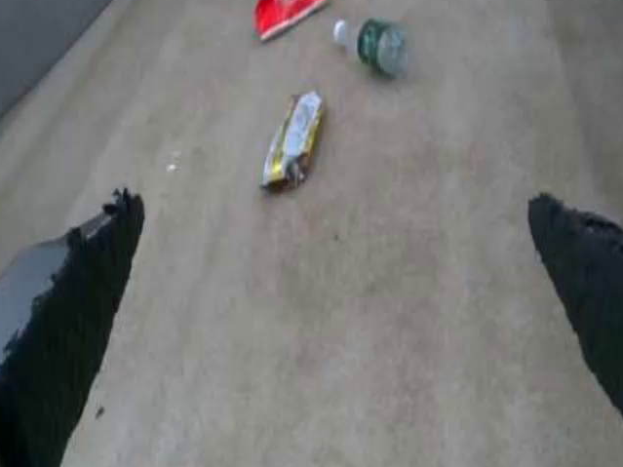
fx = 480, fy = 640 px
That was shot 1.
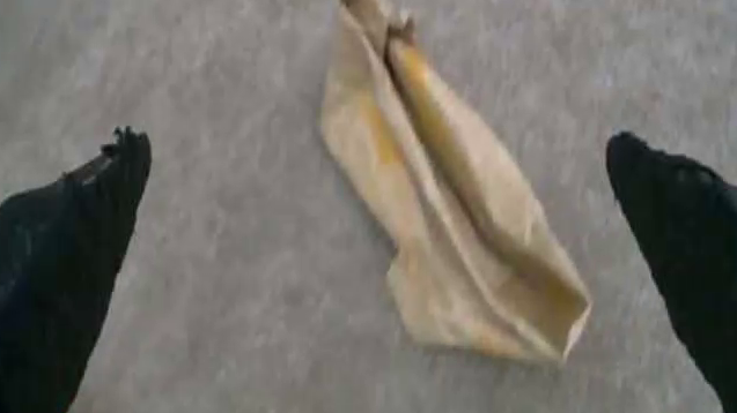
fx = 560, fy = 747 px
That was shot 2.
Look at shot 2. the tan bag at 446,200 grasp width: 7.9 centimeters
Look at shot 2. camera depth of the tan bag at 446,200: 29.6 centimeters
